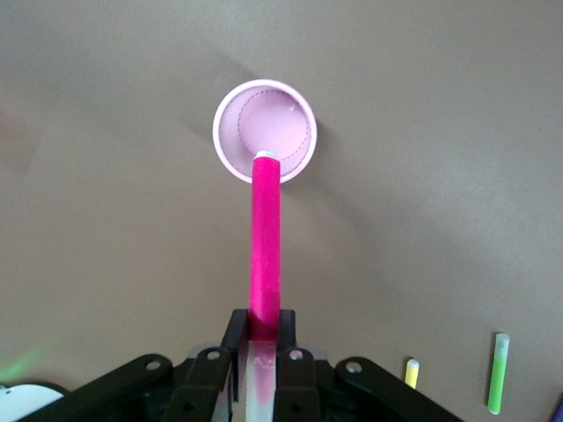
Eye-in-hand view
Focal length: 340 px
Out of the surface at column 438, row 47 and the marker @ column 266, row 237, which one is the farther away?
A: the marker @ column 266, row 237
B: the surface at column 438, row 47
B
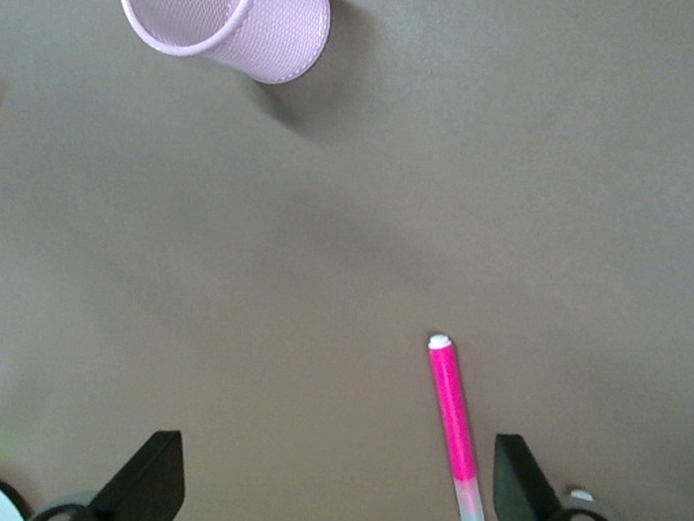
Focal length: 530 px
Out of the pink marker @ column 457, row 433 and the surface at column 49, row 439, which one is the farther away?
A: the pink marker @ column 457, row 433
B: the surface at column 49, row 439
B
